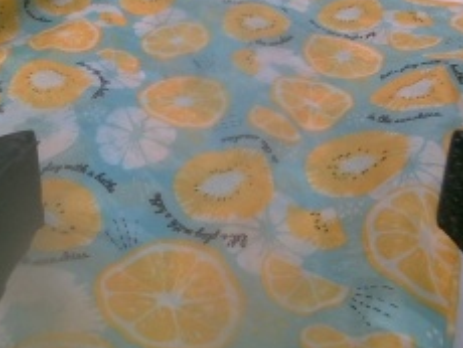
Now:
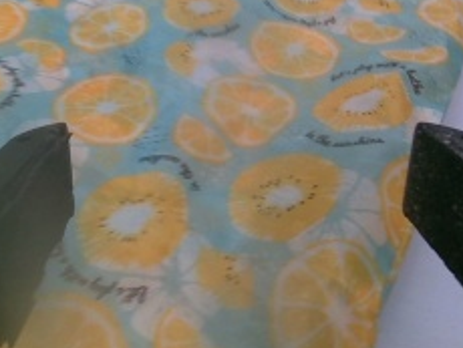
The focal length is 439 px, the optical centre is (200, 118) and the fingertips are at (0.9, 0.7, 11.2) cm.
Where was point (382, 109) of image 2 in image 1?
[434, 93]
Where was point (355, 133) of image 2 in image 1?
[413, 111]
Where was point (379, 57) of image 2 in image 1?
[421, 58]
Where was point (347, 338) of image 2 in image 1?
[437, 260]
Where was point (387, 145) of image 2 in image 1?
[444, 118]
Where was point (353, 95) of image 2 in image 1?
[404, 86]
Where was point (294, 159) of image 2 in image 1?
[360, 136]
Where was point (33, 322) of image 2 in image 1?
[150, 261]
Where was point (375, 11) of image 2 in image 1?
[411, 25]
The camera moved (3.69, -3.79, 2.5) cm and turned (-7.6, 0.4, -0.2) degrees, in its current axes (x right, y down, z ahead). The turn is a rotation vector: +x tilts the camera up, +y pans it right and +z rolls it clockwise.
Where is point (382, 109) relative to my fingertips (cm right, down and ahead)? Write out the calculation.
Same point in image 1: (434, 93)
Lens distortion: small
Corrected for the turn = (434, 93) rotated by (7.6, -0.4, 0.2) degrees = (434, 35)
Disparity in y = 35 - 109 = -74 px
Pixels from centre = 35 - 118 = -83 px
Depth = (focal length · move down - pixels from centre · move ahead) / disparity = (439 · (-3.79) - (-83) · 2.5) / (-74) = (-1663.81 - (-207.5)) / (-74) = -1456.31 / (-74) = 19.7 cm
Right of the camera = (x - centre x) · depth / focal length = (382 - 200) · 19.7 / 439 = 8.2 cm
Down from the camera = (y - centre y) · depth / focal length = (109 - 118) · 19.7 / 439 = -0.4 cm
From the fingertips = (right, down, depth) - fingertips = (8.2, -0.4, 19.7) - (0.9, 0.7, 11.2) = (7.3, -1.1, 8.5) cm
If I closed now, would that point be between the fingertips? no
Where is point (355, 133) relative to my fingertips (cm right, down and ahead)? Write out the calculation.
Same point in image 1: (413, 111)
Lens distortion: small
Corrected for the turn = (413, 111) rotated by (7.6, -0.4, 0.2) degrees = (412, 53)
Disparity in y = 53 - 133 = -80 px
Pixels from centre = 53 - 118 = -65 px
Depth = (focal length · move down - pixels from centre · move ahead) / disparity = (439 · (-3.79) - (-65) · 2.5) / (-80) = (-1663.81 - (-162.5)) / (-80) = -1501.31 / (-80) = 18.8 cm
Right of the camera = (x - centre x) · depth / focal length = (355 - 200) · 18.8 / 439 = 6.6 cm
Down from the camera = (y - centre y) · depth / focal length = (133 - 118) · 18.8 / 439 = 0.6 cm
From the fingertips = (right, down, depth) - fingertips = (6.6, 0.6, 18.8) - (0.9, 0.7, 11.2) = (5.7, -0.1, 7.6) cm
If I closed now, would that point be between the fingertips? no
